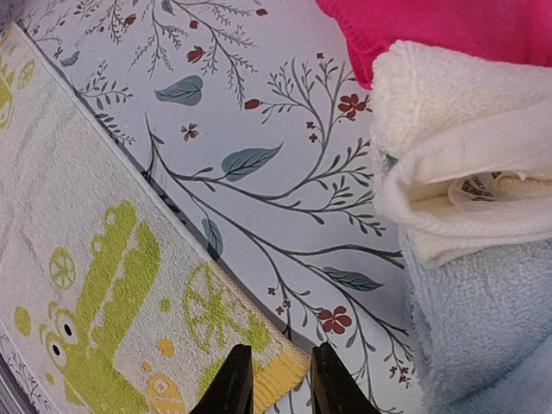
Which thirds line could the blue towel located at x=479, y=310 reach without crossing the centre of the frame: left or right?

right

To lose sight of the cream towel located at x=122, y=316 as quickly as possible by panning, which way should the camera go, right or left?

right

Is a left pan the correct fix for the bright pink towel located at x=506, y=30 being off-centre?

no

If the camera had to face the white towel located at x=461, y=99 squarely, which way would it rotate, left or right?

right

